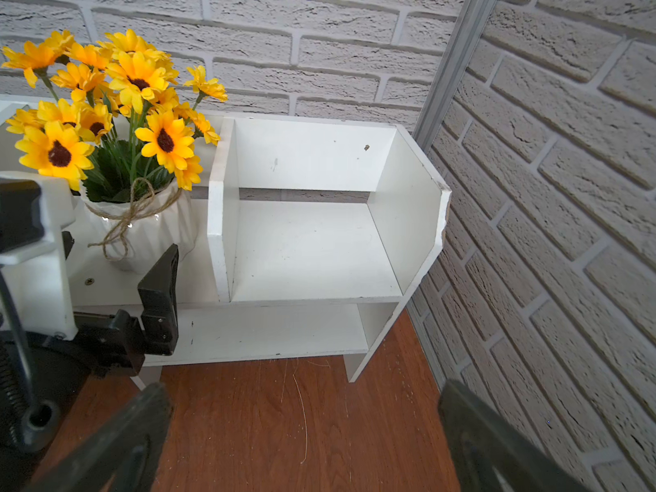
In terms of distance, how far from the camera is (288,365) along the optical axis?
0.486m

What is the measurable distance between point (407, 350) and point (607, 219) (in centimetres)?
35.4

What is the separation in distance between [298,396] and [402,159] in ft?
1.235

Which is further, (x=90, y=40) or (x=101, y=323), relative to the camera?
(x=90, y=40)

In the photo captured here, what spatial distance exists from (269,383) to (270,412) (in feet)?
0.137

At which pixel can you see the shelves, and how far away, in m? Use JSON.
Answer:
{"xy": [407, 222], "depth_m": 0.298}

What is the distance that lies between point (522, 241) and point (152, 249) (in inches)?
18.08

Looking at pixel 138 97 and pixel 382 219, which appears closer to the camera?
pixel 138 97

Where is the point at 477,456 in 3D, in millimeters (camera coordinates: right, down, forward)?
(43, 57, 84)

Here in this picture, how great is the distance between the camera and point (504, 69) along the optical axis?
1.400ft

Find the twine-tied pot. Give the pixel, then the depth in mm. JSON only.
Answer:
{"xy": [165, 230], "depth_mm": 239}

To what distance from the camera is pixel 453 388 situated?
9.2cm

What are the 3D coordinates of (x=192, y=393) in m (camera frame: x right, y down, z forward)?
(-0.215, 0.216, 0.422)

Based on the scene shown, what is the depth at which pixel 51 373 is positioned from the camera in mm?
146

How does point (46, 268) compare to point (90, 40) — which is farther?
point (90, 40)

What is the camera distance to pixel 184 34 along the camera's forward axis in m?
0.420

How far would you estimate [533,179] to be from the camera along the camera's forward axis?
0.388 metres

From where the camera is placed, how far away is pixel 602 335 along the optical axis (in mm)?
319

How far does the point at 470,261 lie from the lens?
1.636ft
